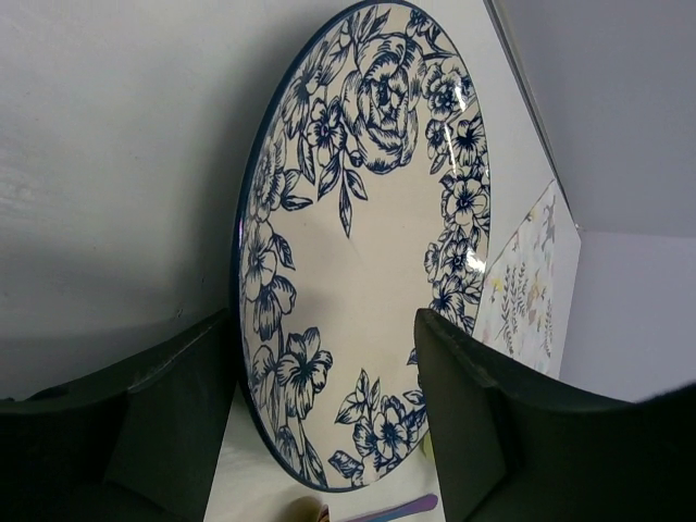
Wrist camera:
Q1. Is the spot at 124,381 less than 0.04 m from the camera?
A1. no

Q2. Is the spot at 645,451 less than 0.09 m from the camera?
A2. yes

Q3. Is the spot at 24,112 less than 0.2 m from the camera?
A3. yes

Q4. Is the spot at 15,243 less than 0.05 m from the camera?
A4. no

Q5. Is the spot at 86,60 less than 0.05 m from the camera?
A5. no

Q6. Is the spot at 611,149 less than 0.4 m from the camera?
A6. no

